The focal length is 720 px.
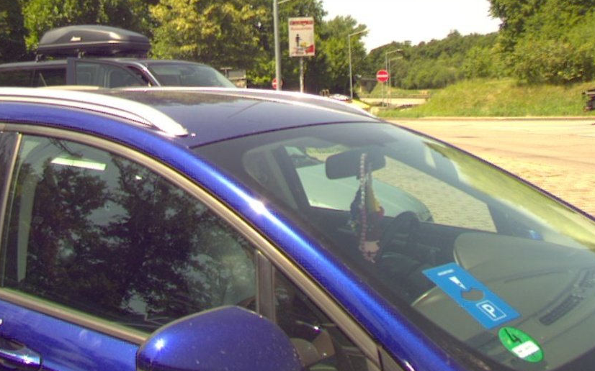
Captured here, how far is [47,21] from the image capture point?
107 ft

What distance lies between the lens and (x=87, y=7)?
3237 cm

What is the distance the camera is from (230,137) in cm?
249

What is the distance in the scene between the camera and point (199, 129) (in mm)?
2518

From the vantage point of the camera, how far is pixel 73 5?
32.0m

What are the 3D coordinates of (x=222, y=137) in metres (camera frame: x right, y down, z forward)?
(-0.26, -0.16, 2.49)

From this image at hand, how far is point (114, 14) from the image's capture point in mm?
33979

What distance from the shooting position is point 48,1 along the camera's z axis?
108 ft

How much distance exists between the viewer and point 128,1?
116ft

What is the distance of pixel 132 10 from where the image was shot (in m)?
34.3
